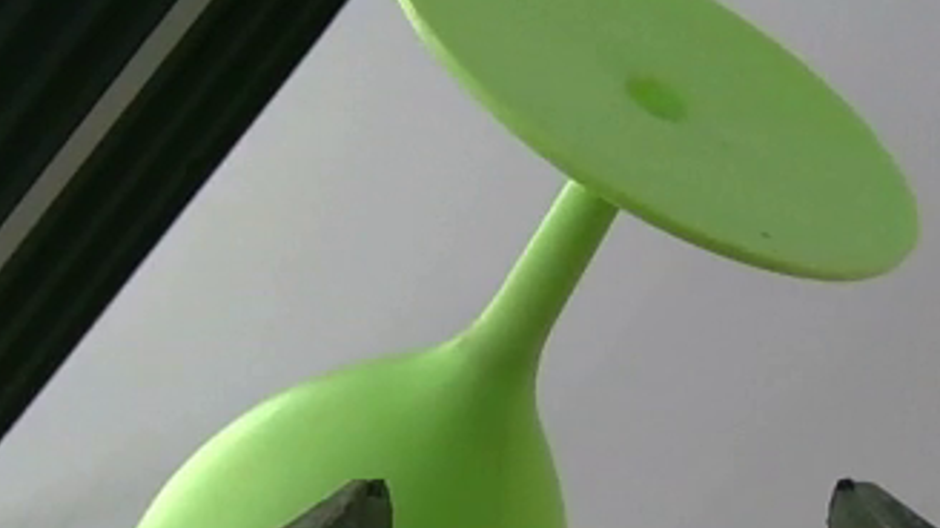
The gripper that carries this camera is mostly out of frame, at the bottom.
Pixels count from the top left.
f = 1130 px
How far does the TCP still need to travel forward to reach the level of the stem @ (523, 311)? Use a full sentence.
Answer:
The forward distance from the fingertips along the gripper's pointing direction to the stem @ (523, 311) is 2.9 cm.
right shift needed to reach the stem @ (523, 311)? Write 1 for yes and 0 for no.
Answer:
0
